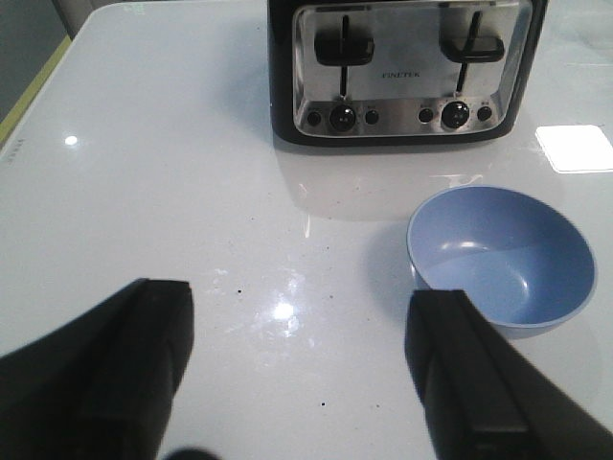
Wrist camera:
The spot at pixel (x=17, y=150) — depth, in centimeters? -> Its depth is about 53.7 cm.
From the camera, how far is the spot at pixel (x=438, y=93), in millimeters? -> That's 470 mm.
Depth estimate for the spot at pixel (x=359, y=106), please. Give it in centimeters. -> Close to 47.9 cm.
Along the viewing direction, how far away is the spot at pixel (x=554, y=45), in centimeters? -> Roughly 65.9 cm from the viewpoint.
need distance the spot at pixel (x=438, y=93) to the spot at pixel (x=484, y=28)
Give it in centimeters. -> It comes to 7.2 cm.
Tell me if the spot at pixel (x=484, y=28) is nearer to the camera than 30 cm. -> No
